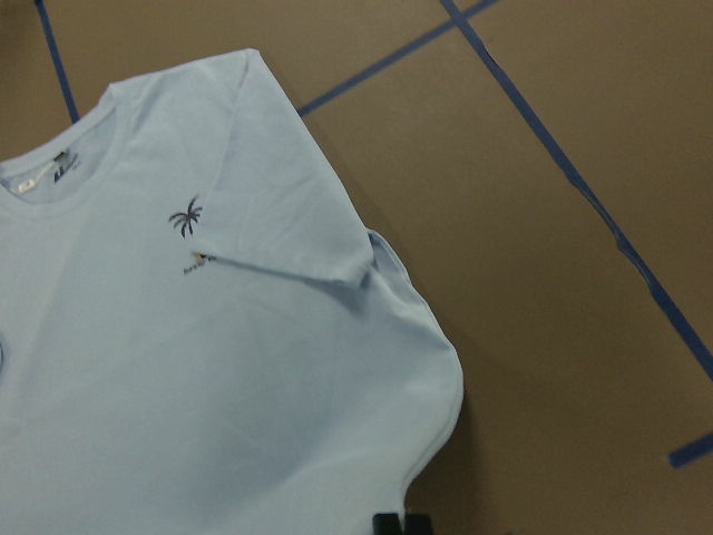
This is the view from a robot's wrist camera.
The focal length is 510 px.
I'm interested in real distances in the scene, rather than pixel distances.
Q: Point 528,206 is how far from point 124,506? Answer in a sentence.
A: My estimate is 16.3 in.
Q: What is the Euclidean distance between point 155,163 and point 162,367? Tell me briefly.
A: Just about 8.2 in.
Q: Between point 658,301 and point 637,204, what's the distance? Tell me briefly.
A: Estimated: 3.0 in.
